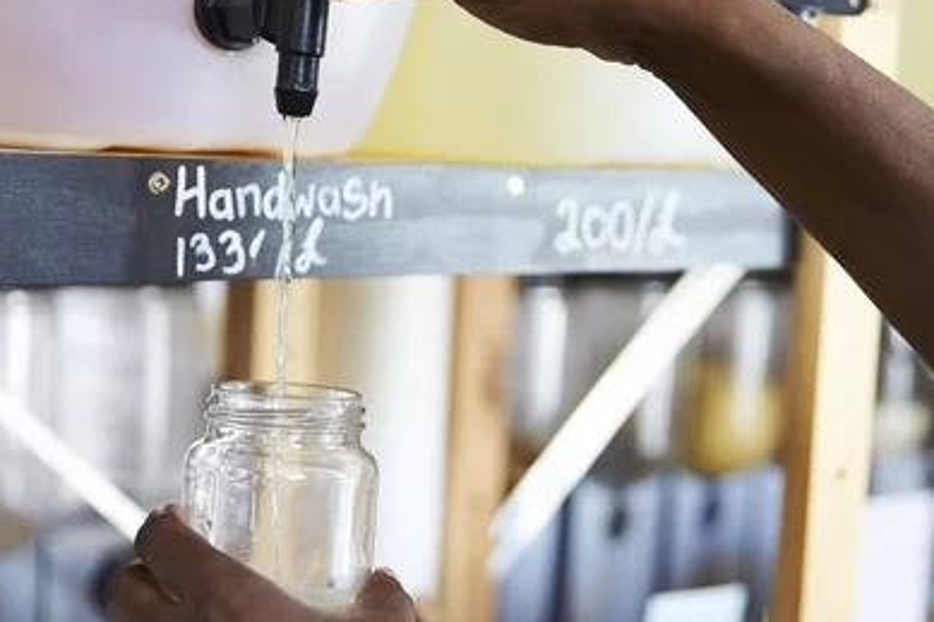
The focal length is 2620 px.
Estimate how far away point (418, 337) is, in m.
1.871
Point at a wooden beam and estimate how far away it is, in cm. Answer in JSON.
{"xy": [474, 474], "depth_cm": 175.9}
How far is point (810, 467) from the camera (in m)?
1.406
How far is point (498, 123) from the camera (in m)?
1.249
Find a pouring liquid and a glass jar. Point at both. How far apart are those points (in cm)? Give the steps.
Pouring liquid: pixel (284, 320), depth ≈ 108.6 cm
Glass jar: pixel (286, 486), depth ≈ 111.1 cm
Difference across the image ≈ 7.0 cm
Depth difference = 111.1 - 108.6 = 2.5 cm
Total distance = √(difference across the image² + depth difference²) = √(7.0² + 2.5²) = 7.4 cm
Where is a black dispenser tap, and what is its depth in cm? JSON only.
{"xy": [272, 20], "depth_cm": 104.1}
